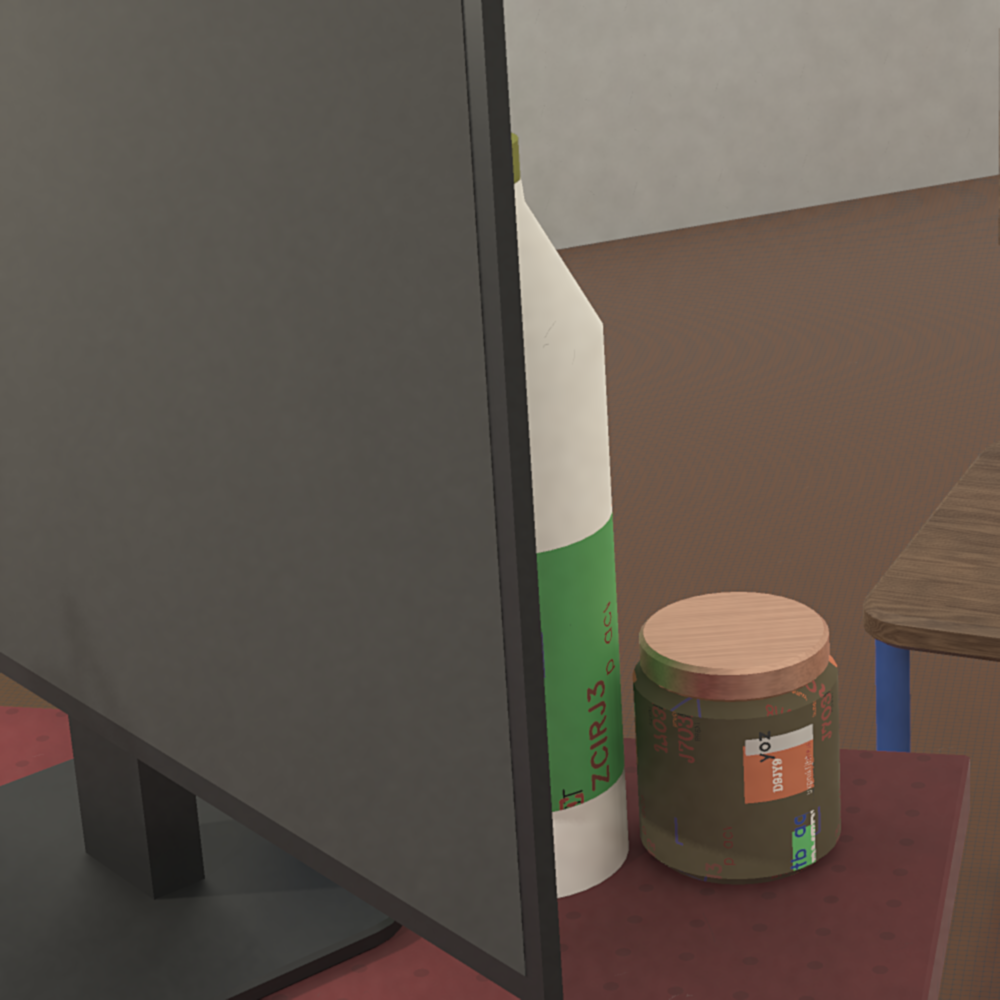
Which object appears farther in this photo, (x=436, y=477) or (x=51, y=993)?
(x=51, y=993)

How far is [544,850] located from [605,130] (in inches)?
154.39

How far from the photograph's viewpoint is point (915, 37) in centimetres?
494.0

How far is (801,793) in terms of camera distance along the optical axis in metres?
1.19

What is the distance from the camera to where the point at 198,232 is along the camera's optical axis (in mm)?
1003

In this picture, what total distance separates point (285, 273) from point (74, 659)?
0.27 m

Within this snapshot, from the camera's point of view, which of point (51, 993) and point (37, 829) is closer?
point (51, 993)

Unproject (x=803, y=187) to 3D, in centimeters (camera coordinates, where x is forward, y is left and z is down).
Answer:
(496.3, -51.4, -52.9)

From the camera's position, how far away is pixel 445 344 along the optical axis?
90.3cm

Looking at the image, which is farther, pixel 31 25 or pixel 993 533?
pixel 993 533

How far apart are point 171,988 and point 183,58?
1.231 ft

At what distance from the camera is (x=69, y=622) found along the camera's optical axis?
1.17 metres

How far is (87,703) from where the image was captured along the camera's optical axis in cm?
118.0

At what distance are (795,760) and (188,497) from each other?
0.931 feet

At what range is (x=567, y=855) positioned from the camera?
1202mm

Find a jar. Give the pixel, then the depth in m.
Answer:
(737, 737), 1.176 m

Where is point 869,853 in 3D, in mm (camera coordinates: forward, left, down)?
(1226, -154, 148)

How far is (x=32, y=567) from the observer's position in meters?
1.19
